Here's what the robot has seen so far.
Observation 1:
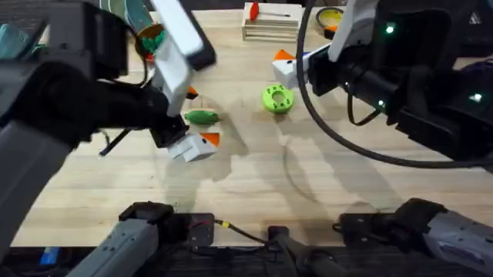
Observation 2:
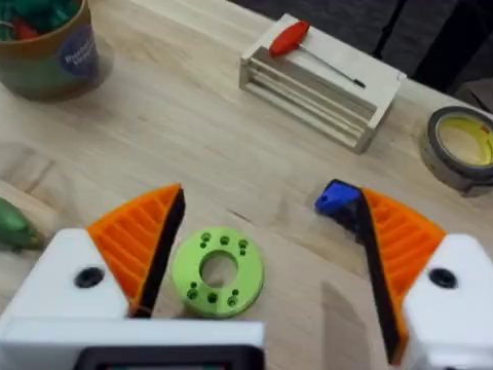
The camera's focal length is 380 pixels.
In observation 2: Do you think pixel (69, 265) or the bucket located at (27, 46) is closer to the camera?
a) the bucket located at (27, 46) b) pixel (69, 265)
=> b) pixel (69, 265)
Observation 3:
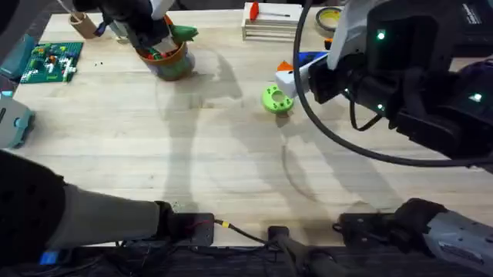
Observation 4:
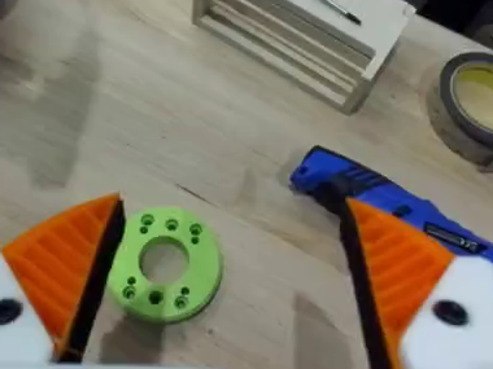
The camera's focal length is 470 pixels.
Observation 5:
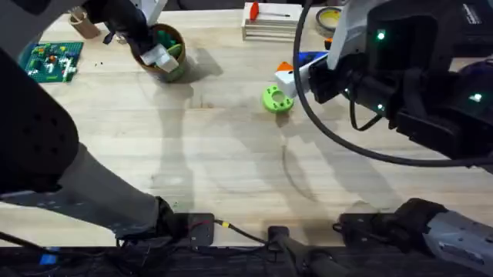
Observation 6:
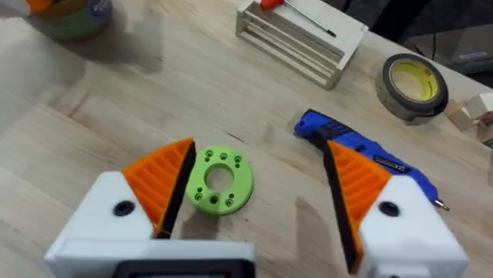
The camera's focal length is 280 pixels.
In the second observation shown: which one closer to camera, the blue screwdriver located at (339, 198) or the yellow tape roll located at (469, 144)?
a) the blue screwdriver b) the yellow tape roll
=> a) the blue screwdriver
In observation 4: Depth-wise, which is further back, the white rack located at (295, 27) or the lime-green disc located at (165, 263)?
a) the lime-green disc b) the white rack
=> b) the white rack
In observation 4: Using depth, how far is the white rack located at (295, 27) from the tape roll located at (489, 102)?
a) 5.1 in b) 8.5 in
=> b) 8.5 in
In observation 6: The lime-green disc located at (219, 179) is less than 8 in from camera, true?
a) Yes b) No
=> b) No
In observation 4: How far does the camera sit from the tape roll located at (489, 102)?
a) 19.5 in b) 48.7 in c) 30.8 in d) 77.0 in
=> a) 19.5 in
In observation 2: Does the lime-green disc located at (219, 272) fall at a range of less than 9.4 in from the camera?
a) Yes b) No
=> b) No
